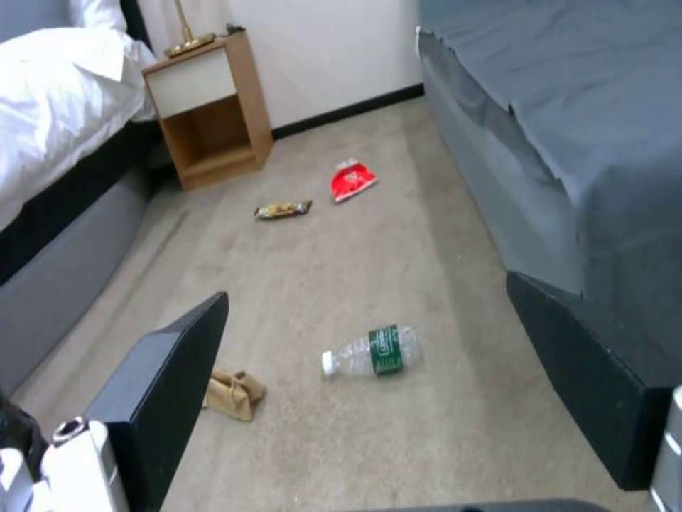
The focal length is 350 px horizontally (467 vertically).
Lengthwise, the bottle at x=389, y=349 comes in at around 0.18 meters.
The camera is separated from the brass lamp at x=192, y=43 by 1.47 meters.
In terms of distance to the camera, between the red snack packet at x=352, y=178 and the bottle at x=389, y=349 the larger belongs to the red snack packet.
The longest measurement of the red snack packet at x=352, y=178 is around 0.15 meters.
